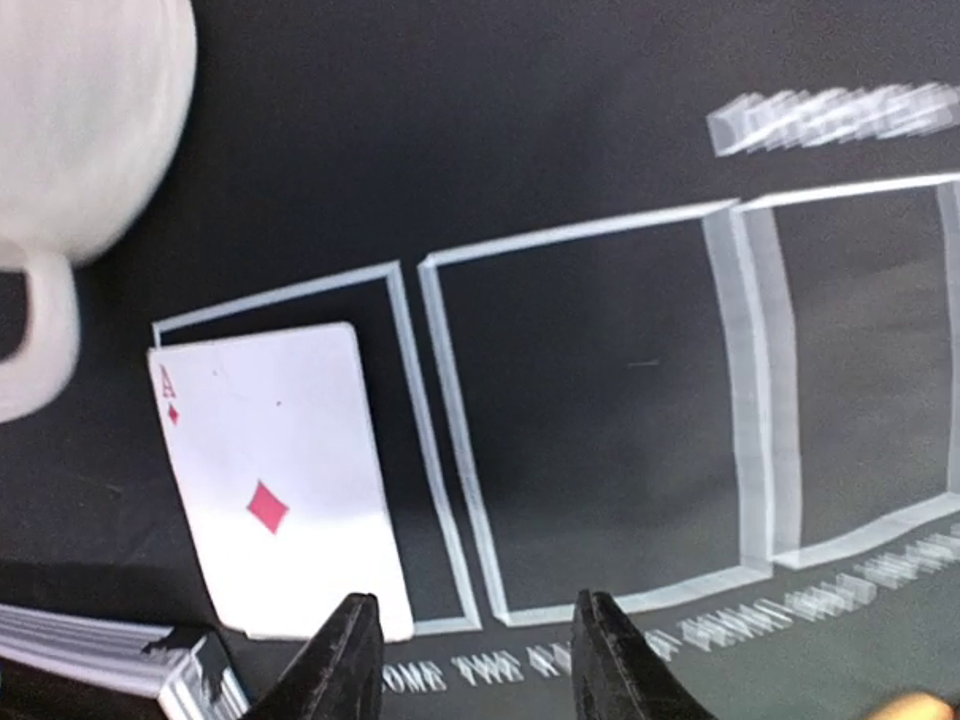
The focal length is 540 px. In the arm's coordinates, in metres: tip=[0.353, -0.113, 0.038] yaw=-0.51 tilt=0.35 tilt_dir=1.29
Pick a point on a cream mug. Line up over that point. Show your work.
Cream mug: at (84, 53)
Where the gripper would land: (489, 541)
Gap right in the picture ~ -0.080 m
Gap up in the picture ~ 0.113 m
Picture right, in the arm's axes = (cos(yaw), sin(yaw)) = (cos(-0.51), sin(-0.51)) = (0.873, -0.488)
Picture up, in the arm's axes = (-sin(yaw), cos(yaw)) = (0.488, 0.873)
Move = gap right * picture right + gap up * picture up = -0.080 * (0.873, -0.488) + 0.113 * (0.488, 0.873) = (-0.015, 0.138) m
Target = tip + move = (0.353, -0.113) + (-0.015, 0.138) = (0.338, 0.025) m
Distance to move = sqrt((-0.015)**2 + 0.138**2) = 0.139 m
Lined up already (within 0.02 m)? 0.139 >= 0.02, so no
